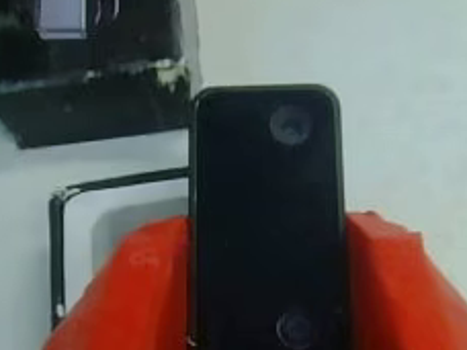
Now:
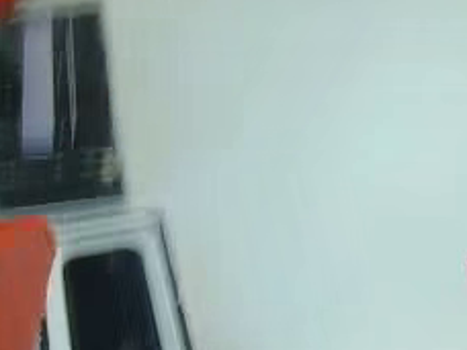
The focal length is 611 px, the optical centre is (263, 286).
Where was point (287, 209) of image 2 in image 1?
[441, 151]
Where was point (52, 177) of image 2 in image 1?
[86, 98]
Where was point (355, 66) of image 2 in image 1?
out of view
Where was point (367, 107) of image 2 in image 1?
out of view
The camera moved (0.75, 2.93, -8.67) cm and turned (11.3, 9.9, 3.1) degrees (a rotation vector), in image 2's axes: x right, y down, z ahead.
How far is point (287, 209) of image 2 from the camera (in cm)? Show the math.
In image 1: (441, 151)
Lens distortion: small
Corrected for the turn = (441, 151) rotated by (-11.3, -9.9, -3.1) degrees = (324, 270)
Disparity in y = 270 - 209 = 61 px
Pixels from centre = 270 - 286 = -16 px
Depth = (focal length × move down - pixels from centre × move ahead) / disparity = (611 × 2.93 - (-16) × (-8.67)) / 61 = (1790.23 - 138.72) / 61 = 1651.51 / 61 = 27.1 cm
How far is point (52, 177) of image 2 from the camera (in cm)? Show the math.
In image 1: (86, 98)
Lens distortion: small
Corrected for the turn = (86, 98) rotated by (-11.3, -9.9, -3.1) degrees = (-33, 229)
Disparity in x = -33 - 52 = -85 px
Pixels from centre = -33 - 263 = -296 px
Depth = (focal length × move right - pixels from centre × move ahead) / disparity = (611 × 0.75 - (-296) × (-8.67)) / (-85) = (458.25 - 2566.32) / (-85) = -2108.07 / (-85) = 24.8 cm
